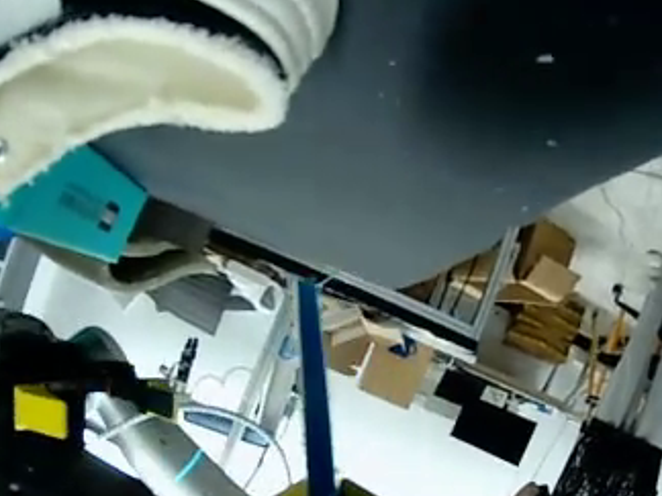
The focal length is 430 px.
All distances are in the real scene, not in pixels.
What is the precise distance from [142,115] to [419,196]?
18.0cm

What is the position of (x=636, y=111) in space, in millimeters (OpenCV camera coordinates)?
(98, -49, 109)

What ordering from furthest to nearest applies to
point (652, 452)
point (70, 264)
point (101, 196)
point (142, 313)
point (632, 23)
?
point (142, 313) → point (70, 264) → point (652, 452) → point (101, 196) → point (632, 23)

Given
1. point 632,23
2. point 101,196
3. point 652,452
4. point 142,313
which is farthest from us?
point 142,313

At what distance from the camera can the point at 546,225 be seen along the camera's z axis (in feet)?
5.81

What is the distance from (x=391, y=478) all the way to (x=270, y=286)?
225.0cm

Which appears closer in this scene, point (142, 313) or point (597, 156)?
point (597, 156)

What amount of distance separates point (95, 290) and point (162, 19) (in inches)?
152.22

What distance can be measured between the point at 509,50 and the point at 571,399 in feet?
10.93

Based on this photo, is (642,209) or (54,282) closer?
(642,209)

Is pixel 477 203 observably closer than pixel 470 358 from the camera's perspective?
Yes

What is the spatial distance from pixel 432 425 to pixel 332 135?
323.6 cm

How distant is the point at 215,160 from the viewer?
0.39 m

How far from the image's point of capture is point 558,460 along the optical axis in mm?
2862

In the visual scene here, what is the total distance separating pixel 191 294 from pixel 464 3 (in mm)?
3180

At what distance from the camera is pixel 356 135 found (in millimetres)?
229

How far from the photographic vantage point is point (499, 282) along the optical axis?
1.36 m

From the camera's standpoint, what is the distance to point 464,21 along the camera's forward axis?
116mm

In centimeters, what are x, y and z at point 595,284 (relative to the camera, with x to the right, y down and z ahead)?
(153.3, 15.5, 214.5)

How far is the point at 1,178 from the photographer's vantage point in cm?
14.7

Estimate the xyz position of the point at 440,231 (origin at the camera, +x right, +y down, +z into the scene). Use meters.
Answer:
(0.082, -0.014, 0.318)

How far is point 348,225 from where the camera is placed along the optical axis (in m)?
0.42

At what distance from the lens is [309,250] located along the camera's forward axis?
0.68 meters
